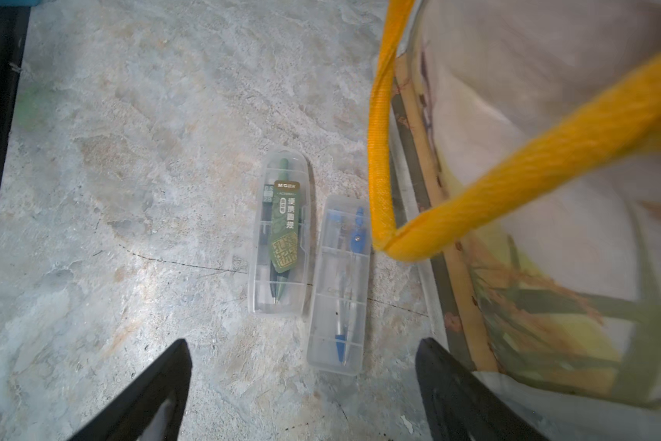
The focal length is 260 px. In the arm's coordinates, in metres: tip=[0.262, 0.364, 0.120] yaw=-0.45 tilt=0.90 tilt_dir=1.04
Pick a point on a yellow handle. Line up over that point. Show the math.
Yellow handle: pixel (572, 147)
Where the gripper would land: (282, 344)
Offset right in the image ≈ 0.059 m
Offset up in the image ≈ 0.045 m
Image right, in the arm's axes = (cos(yaw), sin(yaw)) = (cos(-0.45), sin(-0.45)) = (0.900, -0.435)
Image up, in the arm's axes = (-sin(yaw), cos(yaw)) = (0.435, 0.900)
Move = offset right · image right + offset up · image up = 0.059 · (0.900, -0.435) + 0.045 · (0.435, 0.900) = (0.073, 0.015) m
Target = tip + move = (0.262, 0.364) + (0.073, 0.015) = (0.335, 0.379) m
Length of the move = √(0.073² + 0.015²) = 0.075 m
Lined up to begin with (within 0.02 m)? 0.075 ≥ 0.02, so no
